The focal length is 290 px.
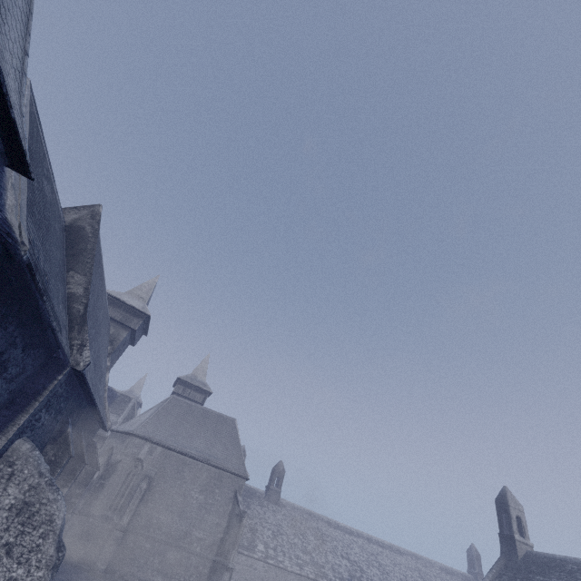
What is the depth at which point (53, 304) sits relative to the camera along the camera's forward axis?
313 inches

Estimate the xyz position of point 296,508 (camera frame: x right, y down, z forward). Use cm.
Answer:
(80, 2966, 3947)

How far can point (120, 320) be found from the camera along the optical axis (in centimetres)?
2327

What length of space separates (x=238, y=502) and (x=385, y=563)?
101 feet

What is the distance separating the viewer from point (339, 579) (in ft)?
107

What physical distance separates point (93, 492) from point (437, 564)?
166 feet

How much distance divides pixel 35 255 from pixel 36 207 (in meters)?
1.54

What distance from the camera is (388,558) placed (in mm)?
39656

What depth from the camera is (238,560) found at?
29.5 metres

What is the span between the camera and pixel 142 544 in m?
19.8

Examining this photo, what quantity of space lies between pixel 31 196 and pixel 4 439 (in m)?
7.02

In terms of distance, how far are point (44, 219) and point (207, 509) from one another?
23131 mm

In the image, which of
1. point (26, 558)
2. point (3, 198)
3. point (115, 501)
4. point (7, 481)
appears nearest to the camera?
point (3, 198)

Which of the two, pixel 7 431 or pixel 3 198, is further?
pixel 7 431

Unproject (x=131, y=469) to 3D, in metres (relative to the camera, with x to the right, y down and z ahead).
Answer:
(-12.27, 13.81, 22.38)

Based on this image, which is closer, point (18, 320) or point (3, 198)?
point (3, 198)

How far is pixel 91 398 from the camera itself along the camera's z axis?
42.4 feet

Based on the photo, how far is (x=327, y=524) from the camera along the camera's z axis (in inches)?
1569

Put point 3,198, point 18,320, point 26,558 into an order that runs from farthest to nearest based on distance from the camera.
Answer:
point 26,558, point 18,320, point 3,198

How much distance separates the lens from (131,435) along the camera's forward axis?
23406mm

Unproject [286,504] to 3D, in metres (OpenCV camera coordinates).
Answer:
(-0.55, 28.89, 39.25)

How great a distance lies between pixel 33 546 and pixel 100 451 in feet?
61.7

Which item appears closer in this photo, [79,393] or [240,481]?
[79,393]
